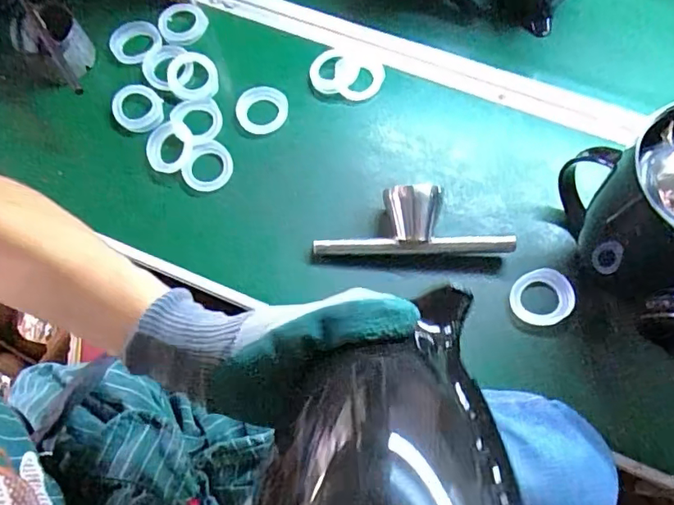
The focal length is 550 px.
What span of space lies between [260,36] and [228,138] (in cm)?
14.8

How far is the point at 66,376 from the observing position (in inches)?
17.73

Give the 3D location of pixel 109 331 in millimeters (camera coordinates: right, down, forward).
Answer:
(-132, 46, 317)

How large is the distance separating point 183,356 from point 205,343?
0.051 ft

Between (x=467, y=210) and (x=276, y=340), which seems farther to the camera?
(x=467, y=210)

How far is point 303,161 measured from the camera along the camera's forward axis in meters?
0.63

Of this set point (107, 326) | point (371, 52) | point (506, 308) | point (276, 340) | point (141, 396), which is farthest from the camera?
point (371, 52)

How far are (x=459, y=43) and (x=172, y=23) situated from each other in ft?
1.31

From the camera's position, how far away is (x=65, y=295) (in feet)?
1.04

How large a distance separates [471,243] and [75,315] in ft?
1.22

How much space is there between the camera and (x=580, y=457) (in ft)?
1.42

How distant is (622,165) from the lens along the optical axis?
0.45 metres

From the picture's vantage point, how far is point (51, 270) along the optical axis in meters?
0.32

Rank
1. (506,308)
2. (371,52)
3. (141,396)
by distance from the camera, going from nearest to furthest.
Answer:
(141,396)
(506,308)
(371,52)

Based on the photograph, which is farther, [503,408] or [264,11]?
[264,11]

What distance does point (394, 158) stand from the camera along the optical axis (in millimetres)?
618

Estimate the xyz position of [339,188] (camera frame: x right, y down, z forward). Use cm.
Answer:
(0.3, -7.3, 62.3)

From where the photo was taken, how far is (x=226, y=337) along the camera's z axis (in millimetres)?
289

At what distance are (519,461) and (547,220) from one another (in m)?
0.27

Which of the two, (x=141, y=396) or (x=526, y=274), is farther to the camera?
(x=526, y=274)

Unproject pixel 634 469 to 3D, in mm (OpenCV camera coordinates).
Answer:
(268, 195, 491)

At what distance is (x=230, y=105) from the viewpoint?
29.58 inches

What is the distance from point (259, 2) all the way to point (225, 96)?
5.05 inches
